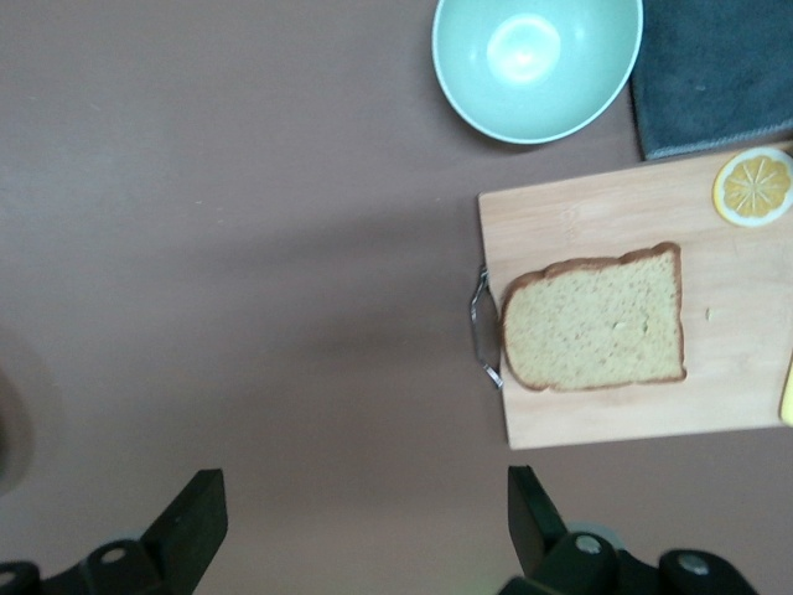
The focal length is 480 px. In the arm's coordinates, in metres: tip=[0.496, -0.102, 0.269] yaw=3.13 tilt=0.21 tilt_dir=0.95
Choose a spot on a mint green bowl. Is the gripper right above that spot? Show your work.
Mint green bowl: at (529, 68)
Going straight down, the gripper lands at: (421, 279)
Offset right in the picture ~ 0.080 m
Offset up in the picture ~ 0.165 m
Picture right, in the arm's axes = (cos(yaw), sin(yaw)) = (cos(3.13), sin(3.13)) = (-1.000, 0.012)
Picture up, in the arm's axes = (-sin(yaw), cos(yaw)) = (-0.012, -1.000)
Move = offset right * picture right + offset up * picture up = 0.080 * (-1.000, 0.012) + 0.165 * (-0.012, -1.000) = (-0.082, -0.164) m
New position = tip + move = (0.496, -0.102) + (-0.082, -0.164) = (0.414, -0.266) m
Length of the move = sqrt((-0.082)**2 + (-0.164)**2) = 0.183 m
Lined up (within 0.02 m)? 0.183 >= 0.02, so no
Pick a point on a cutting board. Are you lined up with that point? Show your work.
Cutting board: at (615, 213)
Going straight down, the gripper lands at: (421, 279)
Offset right in the picture ~ 0.154 m
Offset up in the picture ~ 0.059 m
Picture right, in the arm's axes = (cos(yaw), sin(yaw)) = (cos(3.13), sin(3.13)) = (-1.000, 0.012)
Picture up, in the arm's axes = (-sin(yaw), cos(yaw)) = (-0.012, -1.000)
Move = offset right * picture right + offset up * picture up = 0.154 * (-1.000, 0.012) + 0.059 * (-0.012, -1.000) = (-0.155, -0.057) m
New position = tip + move = (0.496, -0.102) + (-0.155, -0.057) = (0.341, -0.159) m
Length of the move = sqrt((-0.155)**2 + (-0.057)**2) = 0.165 m
Lined up (within 0.02 m)? 0.165 >= 0.02, so no
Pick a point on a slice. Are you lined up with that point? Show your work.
Slice: at (587, 322)
Going straight down, the gripper lands at: (421, 279)
Offset right in the picture ~ 0.139 m
Offset up in the picture ~ -0.028 m
Picture right, in the arm's axes = (cos(yaw), sin(yaw)) = (cos(3.13), sin(3.13)) = (-1.000, 0.012)
Picture up, in the arm's axes = (-sin(yaw), cos(yaw)) = (-0.012, -1.000)
Move = offset right * picture right + offset up * picture up = 0.139 * (-1.000, 0.012) + (-0.028) * (-0.012, -1.000) = (-0.139, 0.030) m
New position = tip + move = (0.496, -0.102) + (-0.139, 0.030) = (0.357, -0.072) m
Length of the move = sqrt((-0.139)**2 + 0.030**2) = 0.142 m
Lined up (within 0.02 m)? 0.142 >= 0.02, so no
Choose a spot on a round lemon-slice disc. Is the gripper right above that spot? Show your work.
Round lemon-slice disc: at (752, 186)
Going straight down, the gripper lands at: (421, 279)
Offset right in the picture ~ 0.250 m
Offset up in the picture ~ 0.081 m
Picture right, in the arm's axes = (cos(yaw), sin(yaw)) = (cos(3.13), sin(3.13)) = (-1.000, 0.012)
Picture up, in the arm's axes = (-sin(yaw), cos(yaw)) = (-0.012, -1.000)
Move = offset right * picture right + offset up * picture up = 0.250 * (-1.000, 0.012) + 0.081 * (-0.012, -1.000) = (-0.251, -0.078) m
New position = tip + move = (0.496, -0.102) + (-0.251, -0.078) = (0.245, -0.180) m
Length of the move = sqrt((-0.251)**2 + (-0.078)**2) = 0.263 m
Lined up (within 0.02 m)? 0.263 >= 0.02, so no
